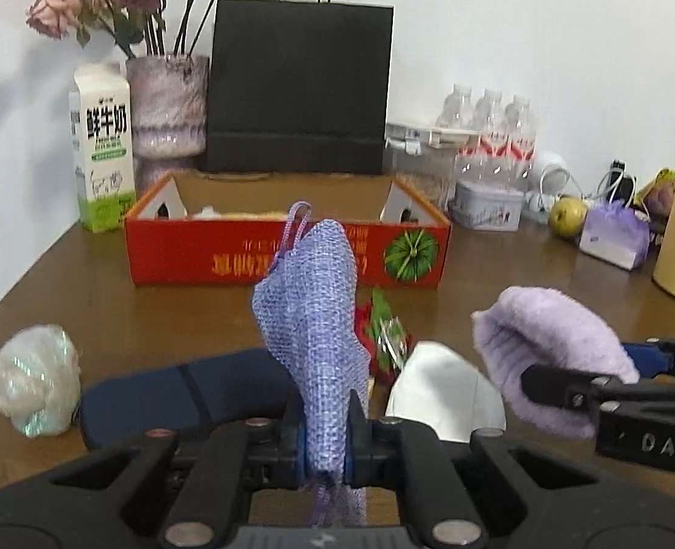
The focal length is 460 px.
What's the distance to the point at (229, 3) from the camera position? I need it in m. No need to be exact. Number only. 0.55
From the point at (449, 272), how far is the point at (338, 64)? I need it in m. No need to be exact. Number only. 0.33
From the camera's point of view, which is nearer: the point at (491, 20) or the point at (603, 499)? point at (603, 499)
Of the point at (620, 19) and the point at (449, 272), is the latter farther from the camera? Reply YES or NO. NO
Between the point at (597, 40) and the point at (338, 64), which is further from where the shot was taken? point at (597, 40)
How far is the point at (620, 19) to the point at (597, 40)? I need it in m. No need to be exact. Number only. 0.09
